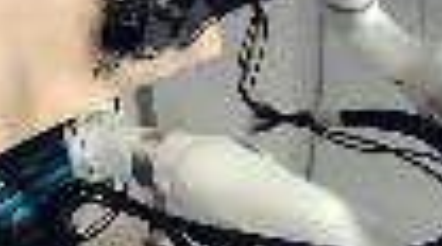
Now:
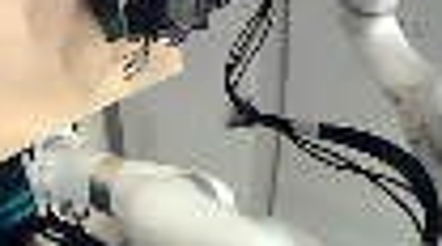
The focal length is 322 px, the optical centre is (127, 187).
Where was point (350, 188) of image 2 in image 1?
[383, 171]
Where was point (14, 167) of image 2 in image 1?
[55, 139]
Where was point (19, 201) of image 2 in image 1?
[58, 174]
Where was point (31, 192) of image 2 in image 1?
[71, 166]
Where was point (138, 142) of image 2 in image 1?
[170, 128]
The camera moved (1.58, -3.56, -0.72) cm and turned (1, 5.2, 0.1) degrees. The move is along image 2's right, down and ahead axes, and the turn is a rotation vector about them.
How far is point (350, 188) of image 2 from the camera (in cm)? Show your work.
Same point in image 1: (383, 171)
Lens distortion: too large to triangulate
Estimated depth ~ 102.9 cm
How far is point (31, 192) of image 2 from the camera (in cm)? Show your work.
Same point in image 1: (71, 166)
Lens distortion: small
Corrected for the turn = (71, 166) rotated by (-1, -5.2, -0.1) degrees = (40, 171)
Parallax in y = 171 - 192 = -21 px
Pixels from centre = 171 - 187 = -16 px
Depth = (focal length * move down - pixels from centre * move ahead) / parallax = (322 * (-3.56) - (-16) * (-0.72)) / (-21) = (-1146.32 - 11.52) / (-21) = -1157.84 / (-21) = 55.1 cm
